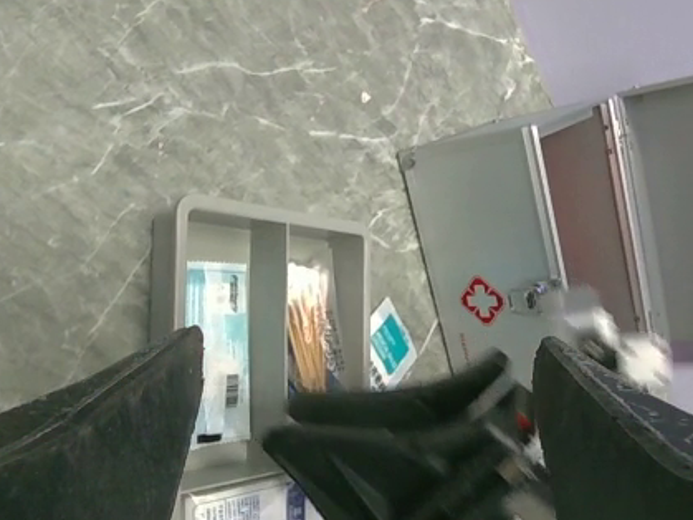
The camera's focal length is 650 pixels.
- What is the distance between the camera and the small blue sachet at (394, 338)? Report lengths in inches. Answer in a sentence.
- In this image, the depth of the small blue sachet at (394, 338) is roughly 19.1 inches.
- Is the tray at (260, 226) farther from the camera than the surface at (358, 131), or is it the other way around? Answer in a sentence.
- Comparing the surface at (358, 131) and the tray at (260, 226), the more distant object is the surface at (358, 131).
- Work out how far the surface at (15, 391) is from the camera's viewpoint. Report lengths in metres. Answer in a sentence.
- The distance from the camera to the surface at (15, 391) is 0.301 metres.
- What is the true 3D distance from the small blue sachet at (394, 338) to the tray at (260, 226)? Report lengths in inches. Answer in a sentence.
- The direct distance between the small blue sachet at (394, 338) and the tray at (260, 226) works out to 6.2 inches.
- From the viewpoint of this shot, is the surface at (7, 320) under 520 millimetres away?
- Yes
